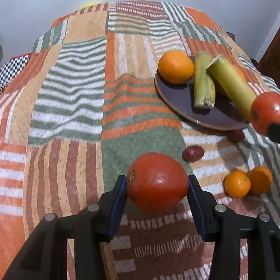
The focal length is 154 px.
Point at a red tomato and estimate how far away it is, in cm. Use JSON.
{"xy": [157, 182], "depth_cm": 9.5}
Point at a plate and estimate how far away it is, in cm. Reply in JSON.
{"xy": [182, 101], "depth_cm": 23.5}
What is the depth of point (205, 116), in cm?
22.6
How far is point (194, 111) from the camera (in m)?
0.230
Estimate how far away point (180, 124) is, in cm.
21.4
